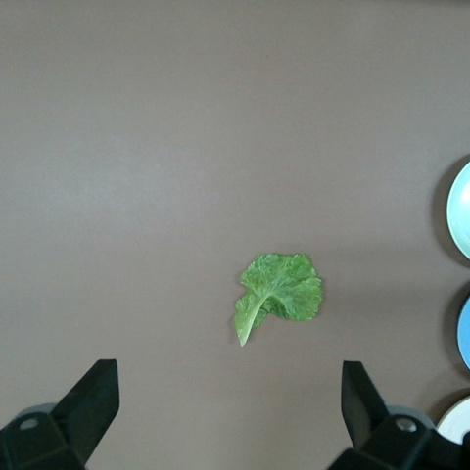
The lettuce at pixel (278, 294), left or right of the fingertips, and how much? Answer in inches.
1.9 inches right
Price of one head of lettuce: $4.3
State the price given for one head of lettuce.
$4.3
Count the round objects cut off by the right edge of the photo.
There are three round objects along the right edge.
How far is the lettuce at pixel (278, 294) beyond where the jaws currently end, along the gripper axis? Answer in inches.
approximately 17.1 inches
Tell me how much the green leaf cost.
The photo can't tell me what the leaf cost.
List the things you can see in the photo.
A green leaf, three round objects at the right edge, and two black gripper fingers on a grey-brown surface.
